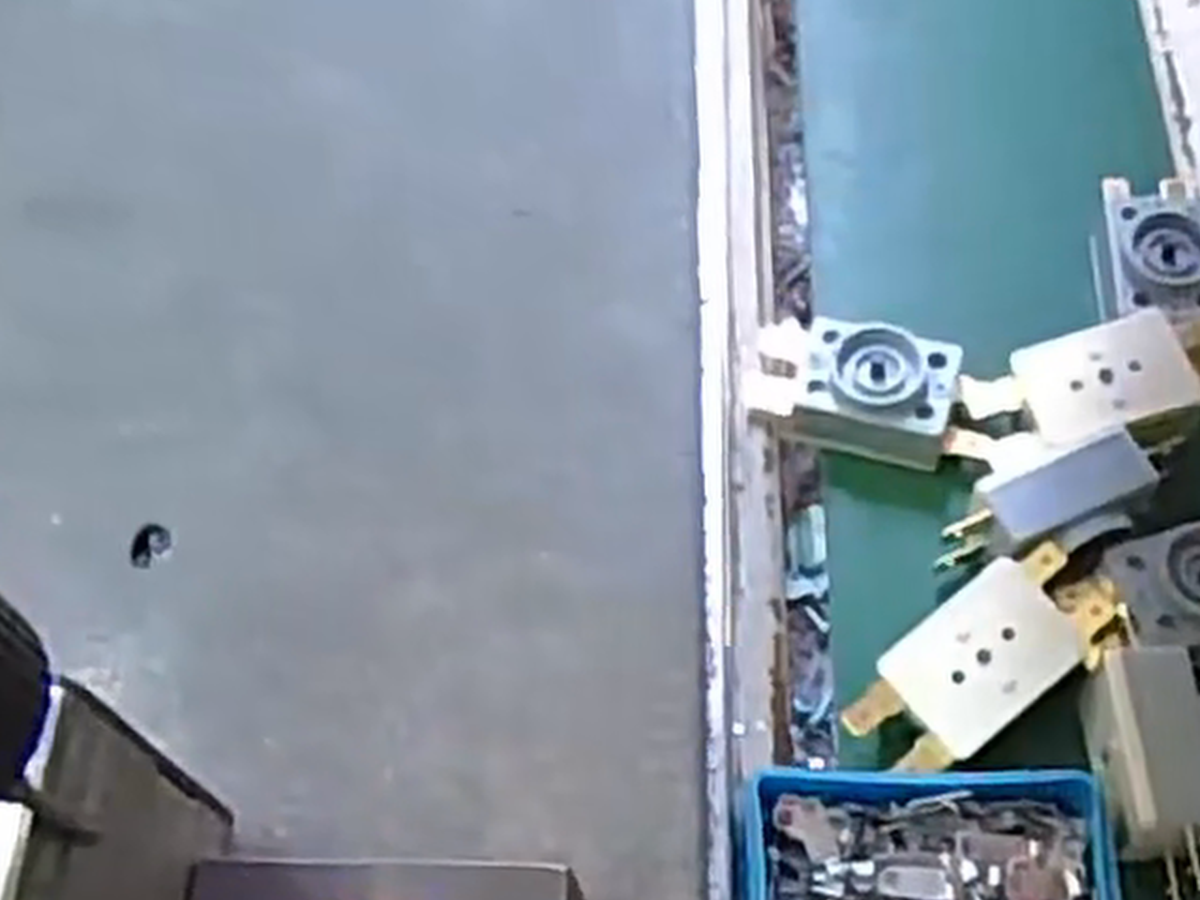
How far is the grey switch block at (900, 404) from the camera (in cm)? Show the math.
Edges: (754, 360), (1024, 429)
Physical size ≈ 6.7 cm
Apparent size = √((1024 - 754)² + (429 - 360)²) = 279 px
Focal length ≈ 1420 px
Depth = focal length · physical size / apparent size = 1420 · 6.7 / 279 = 34.1 cm
